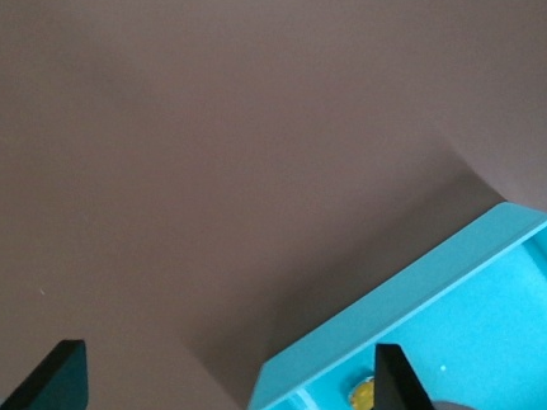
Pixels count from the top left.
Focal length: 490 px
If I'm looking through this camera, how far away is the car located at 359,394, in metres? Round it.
0.50
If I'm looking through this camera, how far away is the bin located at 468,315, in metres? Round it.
0.49
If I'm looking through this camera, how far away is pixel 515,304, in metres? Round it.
0.49
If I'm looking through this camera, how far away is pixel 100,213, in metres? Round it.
0.49
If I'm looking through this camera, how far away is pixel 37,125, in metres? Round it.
0.48
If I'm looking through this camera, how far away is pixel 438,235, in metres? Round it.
0.48
